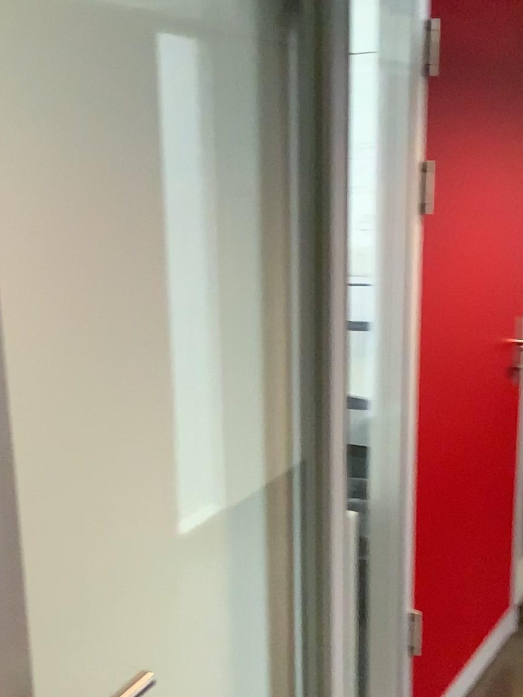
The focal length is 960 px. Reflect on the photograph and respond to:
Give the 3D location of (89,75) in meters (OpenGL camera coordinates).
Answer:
(-0.22, 0.35, -1.27)

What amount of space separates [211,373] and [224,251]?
0.66 feet

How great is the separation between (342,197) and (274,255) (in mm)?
156

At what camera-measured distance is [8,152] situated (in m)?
1.15

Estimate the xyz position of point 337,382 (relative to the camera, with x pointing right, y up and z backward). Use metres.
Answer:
(0.14, -0.06, -1.73)

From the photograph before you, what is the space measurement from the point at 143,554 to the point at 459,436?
1550 mm

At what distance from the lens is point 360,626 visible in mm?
2214

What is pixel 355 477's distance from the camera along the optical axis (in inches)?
82.6

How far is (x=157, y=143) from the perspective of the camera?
1.42 m

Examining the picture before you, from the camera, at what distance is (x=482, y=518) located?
3.07 m

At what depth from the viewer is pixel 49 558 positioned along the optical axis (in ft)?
4.15

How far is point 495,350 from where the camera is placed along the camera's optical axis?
2.98 meters

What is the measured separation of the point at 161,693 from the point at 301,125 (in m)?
1.00

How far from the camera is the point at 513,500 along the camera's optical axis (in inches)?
135

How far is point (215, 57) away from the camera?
1527 millimetres

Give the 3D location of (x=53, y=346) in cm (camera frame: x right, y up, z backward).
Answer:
(-27, 0, -124)

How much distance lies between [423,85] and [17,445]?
1.48 m
